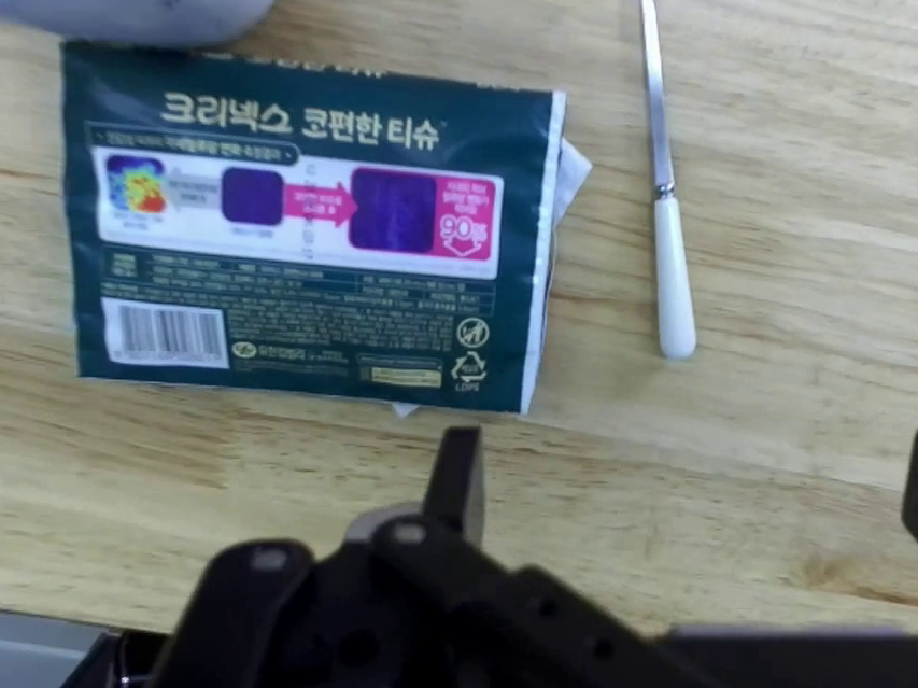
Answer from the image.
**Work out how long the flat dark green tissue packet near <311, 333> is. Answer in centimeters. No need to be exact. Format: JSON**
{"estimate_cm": 16}

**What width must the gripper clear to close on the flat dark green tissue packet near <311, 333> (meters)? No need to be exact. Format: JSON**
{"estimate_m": 0.11}

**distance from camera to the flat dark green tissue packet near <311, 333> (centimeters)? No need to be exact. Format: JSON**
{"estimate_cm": 27}

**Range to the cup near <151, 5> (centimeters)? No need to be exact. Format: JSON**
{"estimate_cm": 20}

